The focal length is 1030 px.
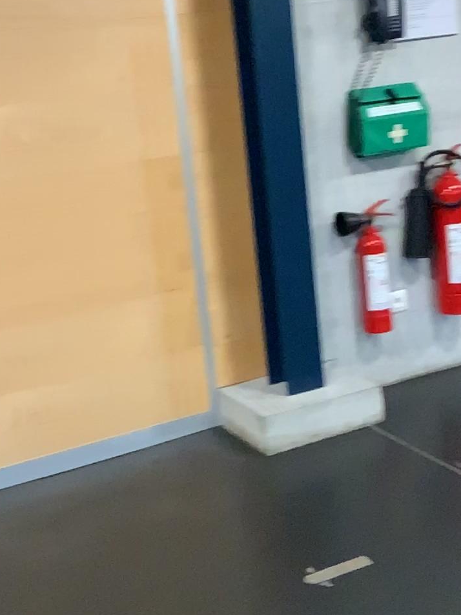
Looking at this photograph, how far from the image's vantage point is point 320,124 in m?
3.82

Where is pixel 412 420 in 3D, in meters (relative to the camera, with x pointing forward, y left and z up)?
(3.83, -0.67, -0.41)

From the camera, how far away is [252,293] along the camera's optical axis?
3.93 m

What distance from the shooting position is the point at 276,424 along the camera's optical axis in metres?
3.72

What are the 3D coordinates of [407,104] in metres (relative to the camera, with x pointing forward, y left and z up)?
(3.94, -0.68, 0.78)

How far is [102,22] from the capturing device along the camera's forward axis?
350 cm

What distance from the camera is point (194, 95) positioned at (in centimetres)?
369

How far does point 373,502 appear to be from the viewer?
127 inches

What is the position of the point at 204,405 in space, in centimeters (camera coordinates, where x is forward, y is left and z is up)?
(396, 10, -37)

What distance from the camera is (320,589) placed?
9.10 ft

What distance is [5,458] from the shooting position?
12.0 ft

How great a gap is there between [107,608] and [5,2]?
193 centimetres

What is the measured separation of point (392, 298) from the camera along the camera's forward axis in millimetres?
4156
